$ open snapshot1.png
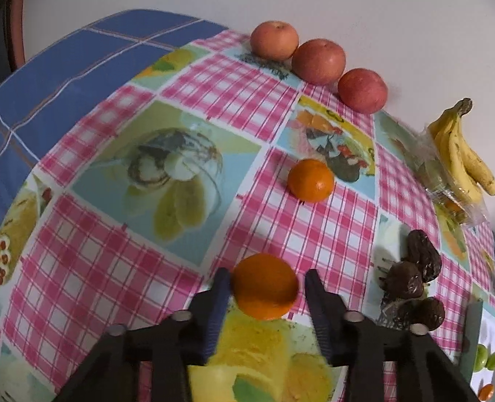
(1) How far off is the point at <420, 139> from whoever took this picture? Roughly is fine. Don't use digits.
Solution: Eleven inches.
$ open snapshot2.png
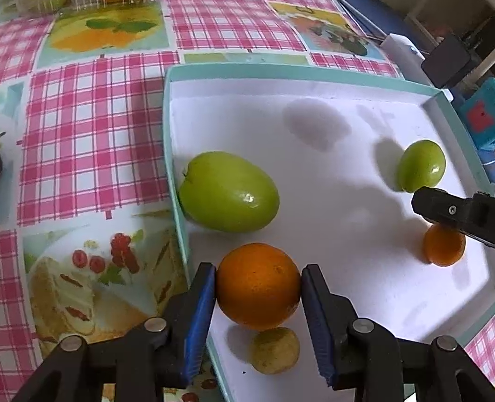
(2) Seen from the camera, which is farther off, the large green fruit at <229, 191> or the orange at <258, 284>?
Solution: The large green fruit.
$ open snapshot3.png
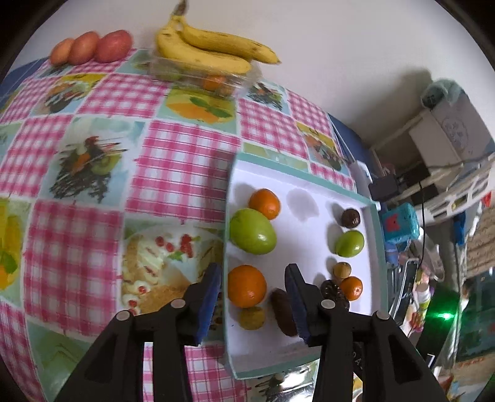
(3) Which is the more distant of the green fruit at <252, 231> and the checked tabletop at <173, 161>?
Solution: The checked tabletop.
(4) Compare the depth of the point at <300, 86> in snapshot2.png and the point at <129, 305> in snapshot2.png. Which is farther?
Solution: The point at <300, 86> in snapshot2.png.
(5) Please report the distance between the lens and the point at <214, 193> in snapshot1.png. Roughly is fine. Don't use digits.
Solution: Six inches.
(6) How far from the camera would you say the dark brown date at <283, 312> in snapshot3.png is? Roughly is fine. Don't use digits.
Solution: Seven inches.
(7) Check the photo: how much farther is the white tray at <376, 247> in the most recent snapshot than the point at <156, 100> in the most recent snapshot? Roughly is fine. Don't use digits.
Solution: Four inches.
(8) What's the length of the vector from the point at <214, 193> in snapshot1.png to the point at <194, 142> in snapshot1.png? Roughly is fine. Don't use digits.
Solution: Two inches.
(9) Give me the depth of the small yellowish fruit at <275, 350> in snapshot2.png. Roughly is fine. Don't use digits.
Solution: Five inches.
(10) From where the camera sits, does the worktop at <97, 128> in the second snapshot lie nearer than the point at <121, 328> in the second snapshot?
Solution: Nope.
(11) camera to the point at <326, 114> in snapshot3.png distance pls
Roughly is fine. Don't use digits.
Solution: Seventeen inches.
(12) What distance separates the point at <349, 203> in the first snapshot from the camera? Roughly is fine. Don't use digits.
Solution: Seven inches.
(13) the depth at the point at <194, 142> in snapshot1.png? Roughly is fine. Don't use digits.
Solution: Seven inches.
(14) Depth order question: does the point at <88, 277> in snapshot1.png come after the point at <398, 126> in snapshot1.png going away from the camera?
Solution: Nope.
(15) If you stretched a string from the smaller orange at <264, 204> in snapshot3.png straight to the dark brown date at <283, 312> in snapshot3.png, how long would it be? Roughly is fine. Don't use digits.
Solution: Four inches.
